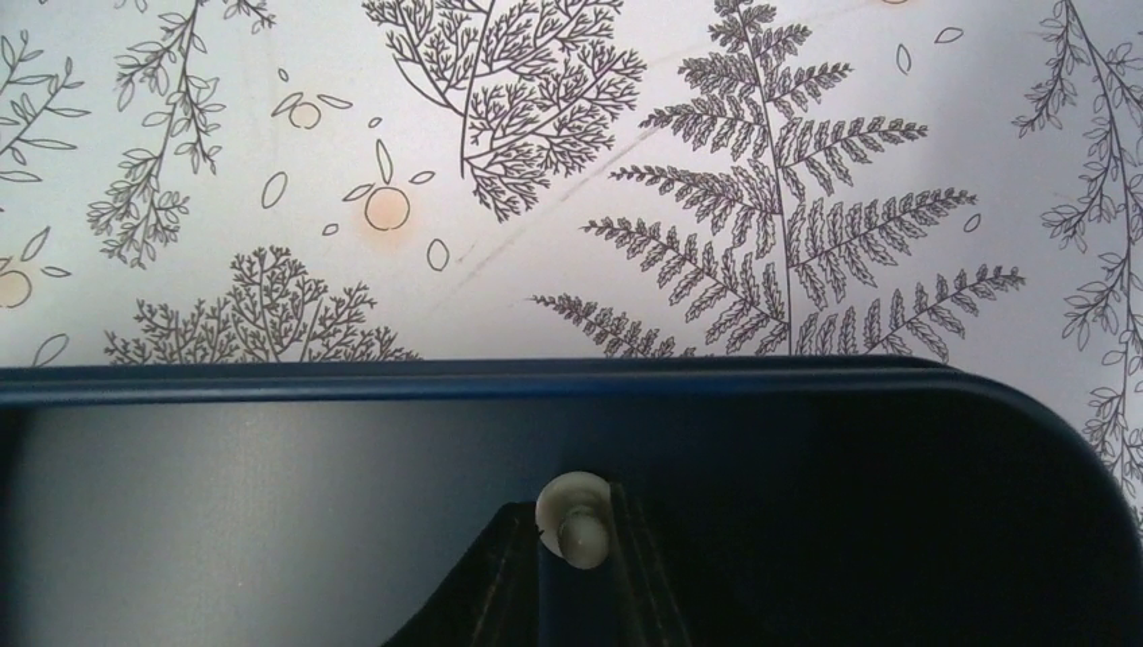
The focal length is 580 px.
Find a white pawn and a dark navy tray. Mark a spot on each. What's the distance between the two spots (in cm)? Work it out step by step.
White pawn: at (573, 504), depth ≈ 10.7 cm
Dark navy tray: at (251, 504), depth ≈ 10.6 cm
Difference in the image plane ≈ 6.0 cm
Depth difference = 10.7 - 10.6 = 0.1 cm
Total distance = √(difference in the image plane² + depth difference²) = √(6.0² + 0.1²) = 6.0 cm
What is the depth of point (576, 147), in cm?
11.9
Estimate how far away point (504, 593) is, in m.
0.064
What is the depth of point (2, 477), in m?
0.104
